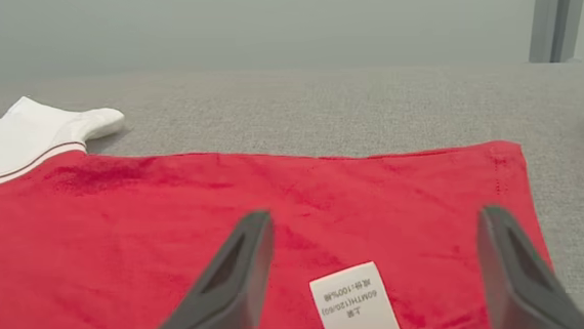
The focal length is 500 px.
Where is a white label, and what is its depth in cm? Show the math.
Position in the image: (352, 304)
Opposite edges: (323, 323), (388, 300)
Size in pixels = √((388 − 323)² + (323 − 300)²) = 69 px
True size ≈ 2.5 cm
Distance from the camera = focal length × true size / size in pixels = 500 × 2.5 / 69 = 18.1 cm
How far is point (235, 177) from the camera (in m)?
0.291
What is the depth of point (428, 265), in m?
0.233
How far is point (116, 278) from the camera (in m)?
0.238
